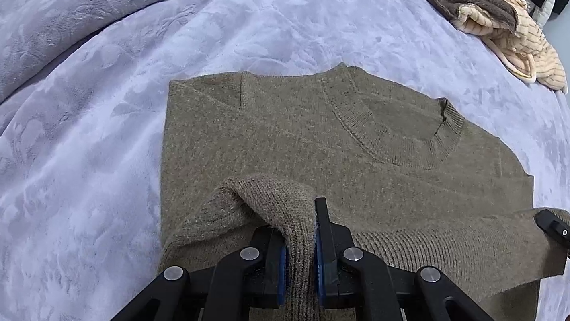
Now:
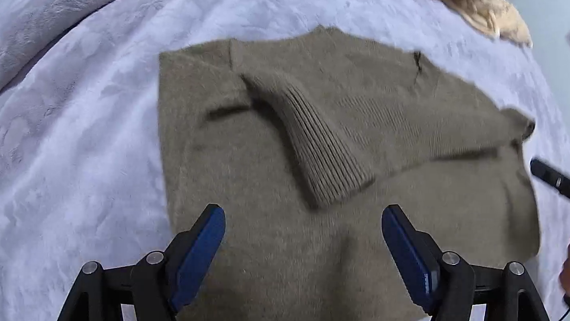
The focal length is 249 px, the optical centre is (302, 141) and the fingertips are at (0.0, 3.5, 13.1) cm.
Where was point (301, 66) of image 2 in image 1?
[315, 109]
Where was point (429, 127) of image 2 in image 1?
[440, 187]
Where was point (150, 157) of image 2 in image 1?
[151, 183]
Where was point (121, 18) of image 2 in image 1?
[143, 31]
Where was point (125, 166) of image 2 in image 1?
[127, 188]
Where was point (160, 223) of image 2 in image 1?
[152, 246]
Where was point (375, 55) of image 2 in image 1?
[397, 101]
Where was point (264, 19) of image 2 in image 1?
[285, 50]
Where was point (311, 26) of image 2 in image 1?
[334, 62]
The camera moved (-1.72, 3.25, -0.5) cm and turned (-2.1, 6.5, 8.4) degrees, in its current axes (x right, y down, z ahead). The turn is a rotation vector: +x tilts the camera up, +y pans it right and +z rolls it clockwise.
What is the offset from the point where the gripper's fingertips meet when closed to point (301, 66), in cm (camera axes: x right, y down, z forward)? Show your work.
Same point in image 1: (315, 109)
Lens distortion: too large to triangulate
Depth by eye ≈ 21.6 cm
Right of the camera ≈ -0.1 cm
Down from the camera ≈ -6.8 cm
Offset = (right, down, depth) - fingertips = (-0.1, -6.8, 21.6) - (0.0, 3.5, 13.1) = (-0.1, -10.3, 8.5) cm
Between the fingers? no
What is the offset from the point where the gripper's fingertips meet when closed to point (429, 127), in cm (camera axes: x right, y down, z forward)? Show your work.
Same point in image 1: (440, 187)
Lens distortion: too large to triangulate
Depth by eye ≈ 22.9 cm
Right of the camera ≈ 12.9 cm
Down from the camera ≈ -1.4 cm
Offset = (right, down, depth) - fingertips = (12.9, -1.4, 22.9) - (0.0, 3.5, 13.1) = (12.9, -4.9, 9.8) cm
Between the fingers? no
